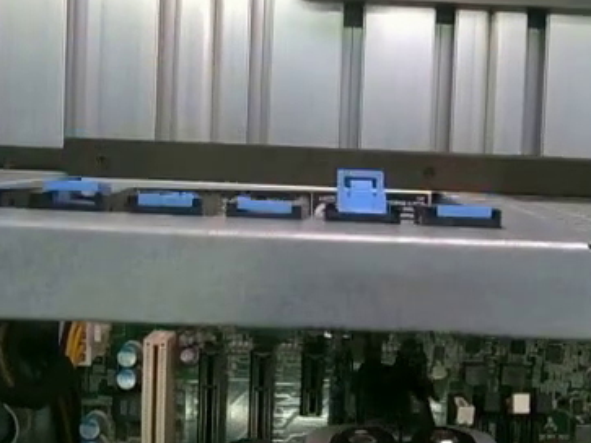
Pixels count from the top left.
camera to point (539, 424) distance pls
Use meters. Roughly is fine. Format: JSON Answer: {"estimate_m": 0.26}
What's the z-distance of point (586, 411) from the camera (meters)? Roughly is fine. Format: JSON Answer: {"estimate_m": 0.26}
Report the depth value at point (21, 152). Use meters. Roughly is fine. Format: JSON Answer: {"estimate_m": 0.28}
Taking 0.2 m as the threshold, is point (542, 96) beyond it from the camera? Format: JSON Answer: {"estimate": true}
Give the depth of point (308, 404) relative to the camera. Use meters. Roughly is fine. Format: JSON Answer: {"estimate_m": 0.27}
Let me know the depth of point (135, 8). Use meters. Roughly is fine. Format: JSON Answer: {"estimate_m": 0.27}
what is distance of point (259, 30) to the camera
Use meters. Roughly is fine. Format: JSON Answer: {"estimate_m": 0.27}
